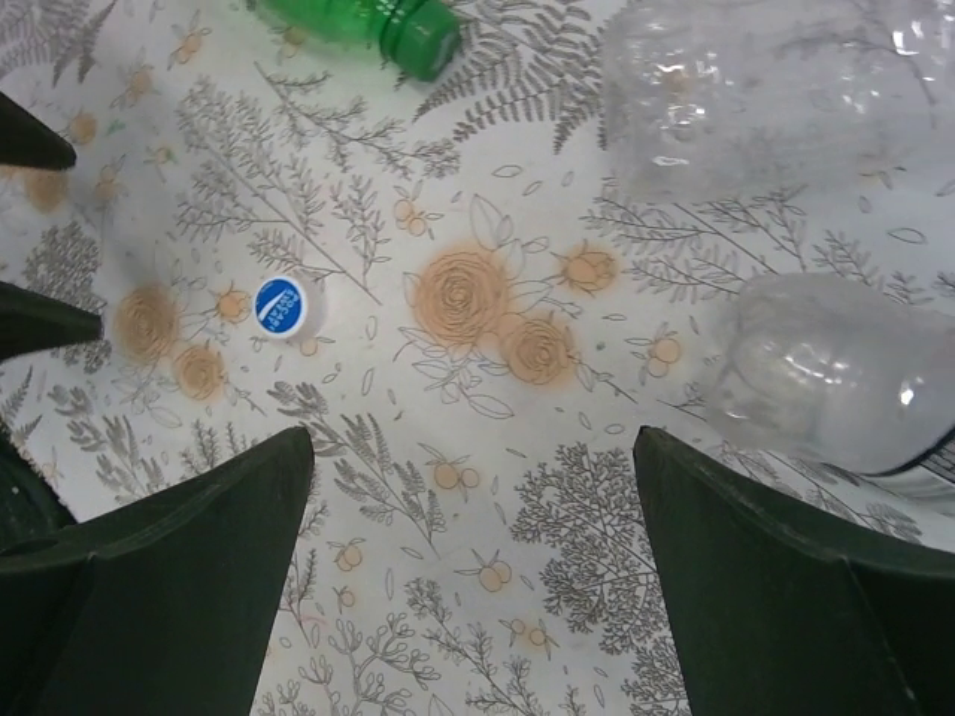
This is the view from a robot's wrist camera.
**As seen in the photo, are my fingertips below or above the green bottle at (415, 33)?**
In the photo, the fingertips are below the green bottle at (415, 33).

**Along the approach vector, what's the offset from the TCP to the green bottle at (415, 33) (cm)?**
About 16.7 centimeters.

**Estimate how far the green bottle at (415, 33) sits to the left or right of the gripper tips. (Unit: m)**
Looks like 0.024 meters to the left.

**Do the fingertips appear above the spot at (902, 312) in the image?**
No.

